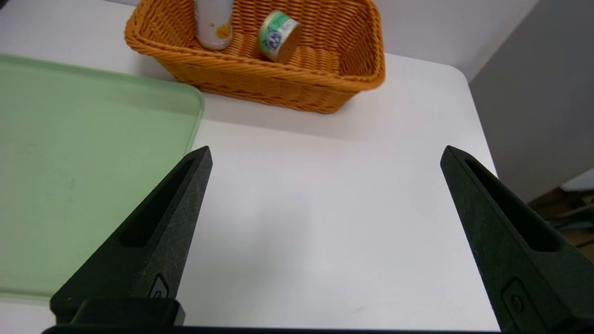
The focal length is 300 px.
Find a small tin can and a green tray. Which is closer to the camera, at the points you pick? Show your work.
Small tin can: pixel (281, 29), depth ≈ 39.2 cm
Green tray: pixel (100, 125), depth ≈ 34.7 cm
Depths: 34.7 < 39.2
Answer: green tray
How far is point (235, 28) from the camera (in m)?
0.467
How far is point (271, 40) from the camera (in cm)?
39.7
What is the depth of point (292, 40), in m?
0.416
